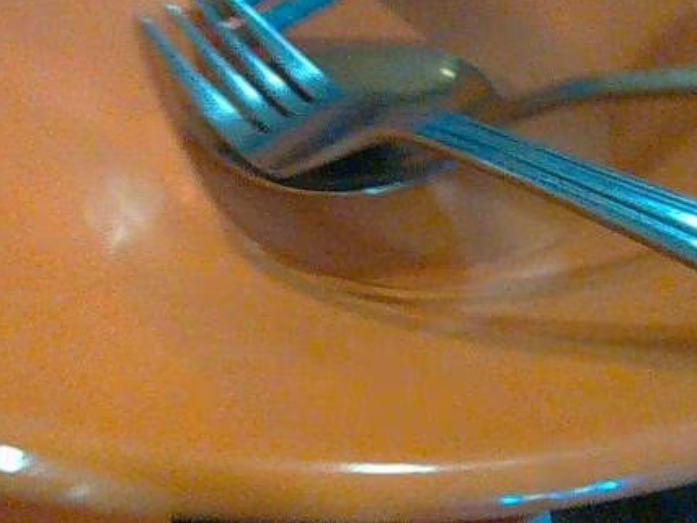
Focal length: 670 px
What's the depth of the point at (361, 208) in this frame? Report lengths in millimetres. 115 mm
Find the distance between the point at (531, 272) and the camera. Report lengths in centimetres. 10.0 cm
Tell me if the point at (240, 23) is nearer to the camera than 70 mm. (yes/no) no
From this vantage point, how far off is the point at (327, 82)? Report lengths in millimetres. 127 mm
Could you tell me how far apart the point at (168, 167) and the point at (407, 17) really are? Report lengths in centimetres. 5.9 cm
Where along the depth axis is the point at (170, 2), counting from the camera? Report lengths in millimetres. 142 mm
